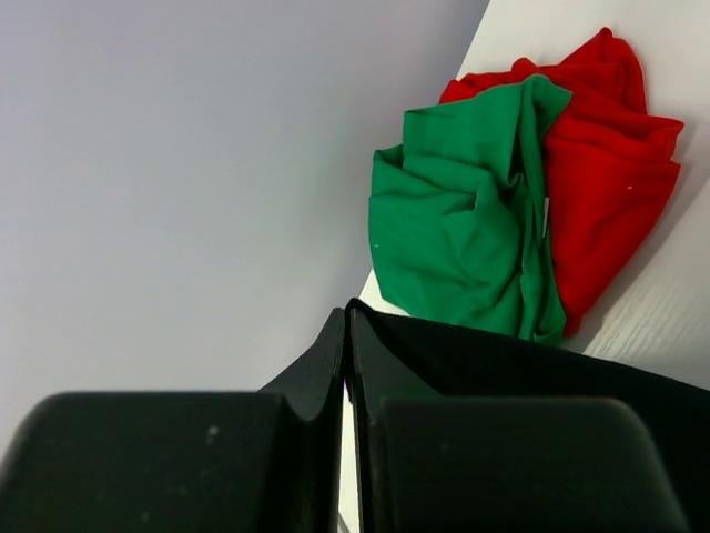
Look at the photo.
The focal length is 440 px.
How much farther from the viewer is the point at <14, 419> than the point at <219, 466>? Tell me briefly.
Something like 41.2 cm.
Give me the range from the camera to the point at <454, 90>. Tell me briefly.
I'd estimate 40.1 cm.
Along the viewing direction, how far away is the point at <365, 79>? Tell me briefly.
Approximately 44.8 cm.
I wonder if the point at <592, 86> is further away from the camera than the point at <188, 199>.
no
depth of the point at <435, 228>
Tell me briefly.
That's 37.4 cm.
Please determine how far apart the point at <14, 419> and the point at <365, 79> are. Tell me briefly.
Roughly 50.3 cm.
